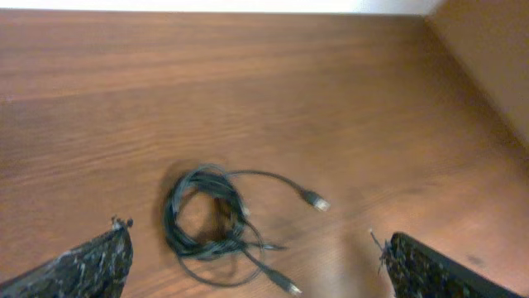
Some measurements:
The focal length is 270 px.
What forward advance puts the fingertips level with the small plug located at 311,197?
Close to 9 inches.
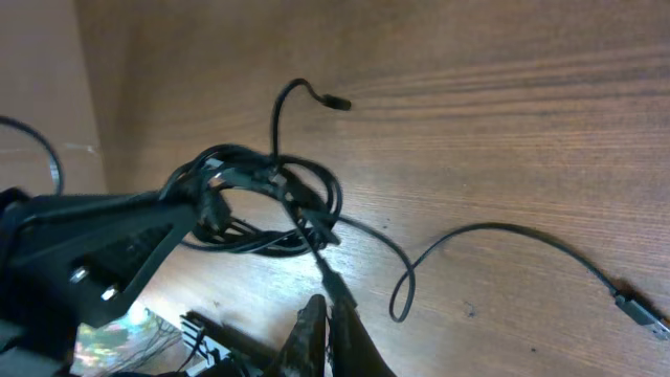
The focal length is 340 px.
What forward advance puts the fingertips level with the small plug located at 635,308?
Close to 4 inches.
